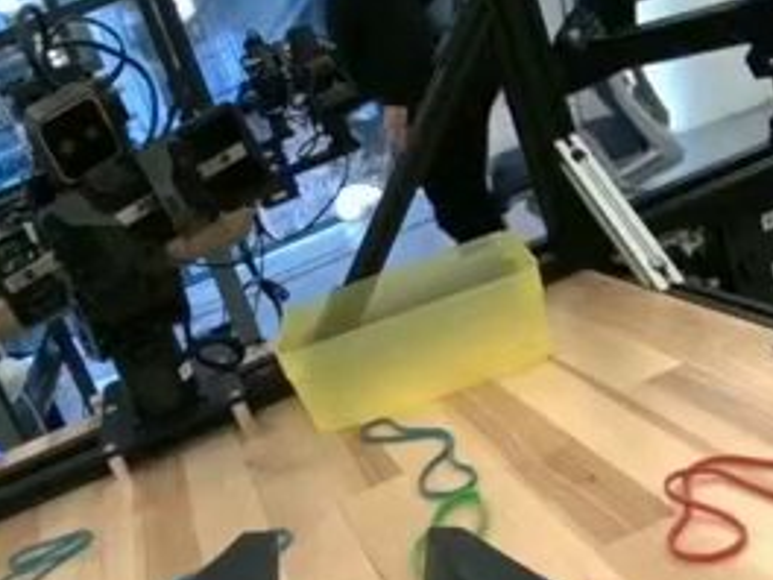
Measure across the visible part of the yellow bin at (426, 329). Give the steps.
Real span ~ 18.0 cm
Edges: (290, 380), (543, 287)
Apparent span = sqrt((543 - 290)**2 + (380 - 287)**2) = 270 px
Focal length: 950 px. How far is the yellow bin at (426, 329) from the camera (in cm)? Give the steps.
Depth = focal length * real span / apparent span = 950 * 18.0 / 270 = 63.3 cm
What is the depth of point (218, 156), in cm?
60.5
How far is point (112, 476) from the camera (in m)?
0.764
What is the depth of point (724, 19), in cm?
79.6
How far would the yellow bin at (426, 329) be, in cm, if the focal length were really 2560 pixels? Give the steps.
Depth = focal length * real span / apparent span = 2560 * 18.0 / 270 = 170.7 cm
